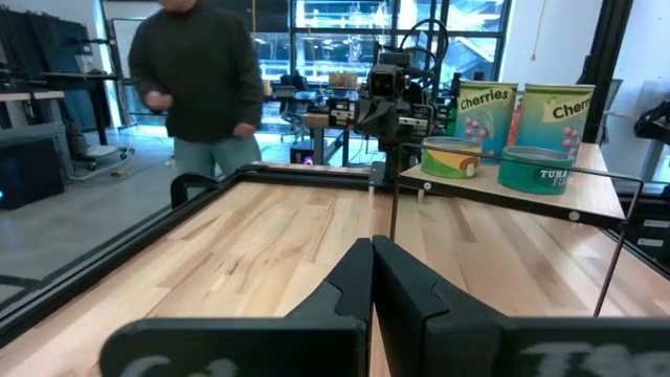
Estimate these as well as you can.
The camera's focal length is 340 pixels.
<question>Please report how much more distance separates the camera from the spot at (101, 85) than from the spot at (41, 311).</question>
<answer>3.41 m.</answer>
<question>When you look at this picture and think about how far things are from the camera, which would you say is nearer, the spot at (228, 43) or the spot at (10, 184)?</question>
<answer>The spot at (228, 43).</answer>
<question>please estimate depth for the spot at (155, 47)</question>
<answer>1.26 m.</answer>
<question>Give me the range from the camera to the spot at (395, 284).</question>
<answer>0.08 m.</answer>
